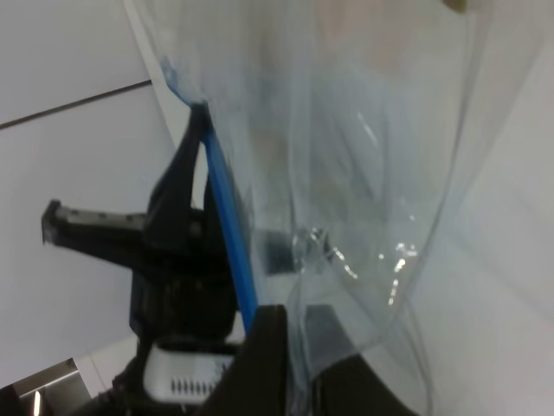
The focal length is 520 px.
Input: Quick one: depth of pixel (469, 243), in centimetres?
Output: The depth is 26.2 cm.
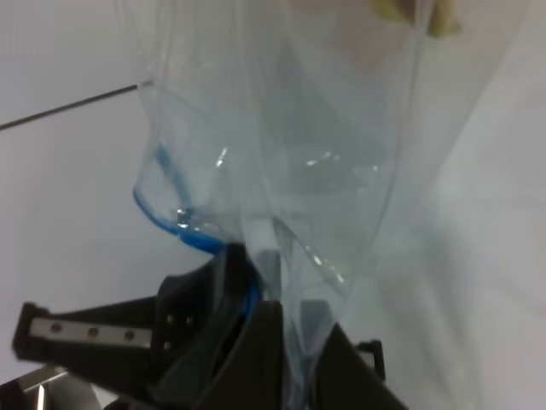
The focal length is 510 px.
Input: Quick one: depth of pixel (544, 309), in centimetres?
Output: The depth is 22.9 cm.
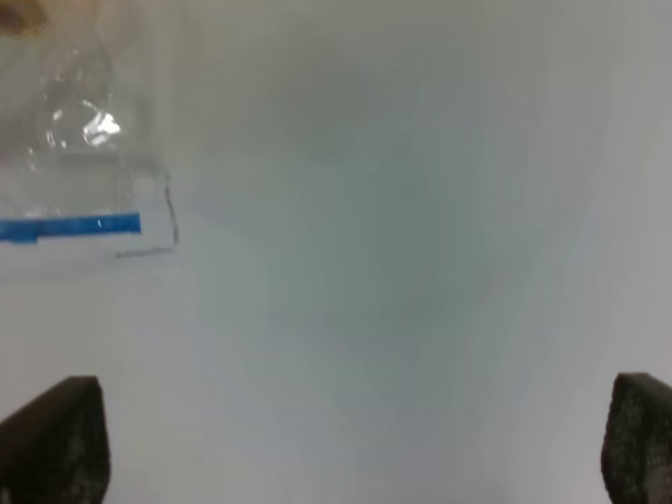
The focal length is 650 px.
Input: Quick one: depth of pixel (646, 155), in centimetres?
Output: The depth is 32.0 cm.
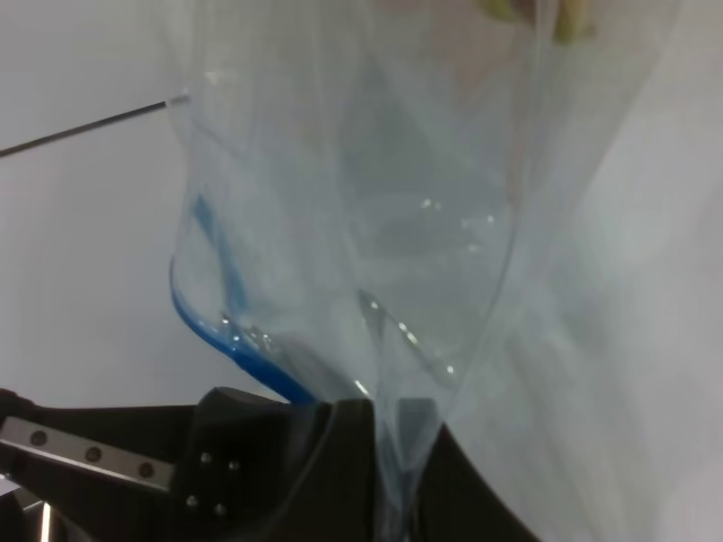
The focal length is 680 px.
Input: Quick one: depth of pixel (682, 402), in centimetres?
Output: The depth is 24.3 cm.
